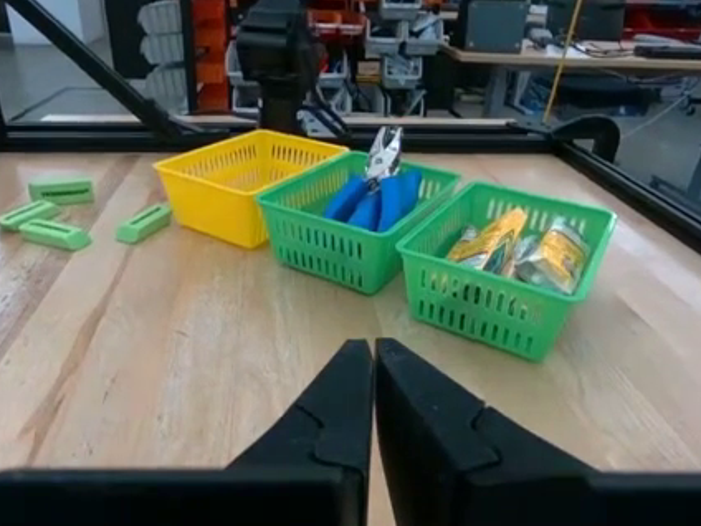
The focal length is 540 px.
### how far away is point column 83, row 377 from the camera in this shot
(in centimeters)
29.8 centimeters

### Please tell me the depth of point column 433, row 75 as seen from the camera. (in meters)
2.615 meters

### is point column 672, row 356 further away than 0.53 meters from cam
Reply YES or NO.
NO

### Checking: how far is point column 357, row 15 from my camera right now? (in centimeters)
207.6 centimeters

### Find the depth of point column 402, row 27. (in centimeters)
205.6 centimeters

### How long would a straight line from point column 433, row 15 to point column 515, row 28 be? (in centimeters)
37.0 centimeters

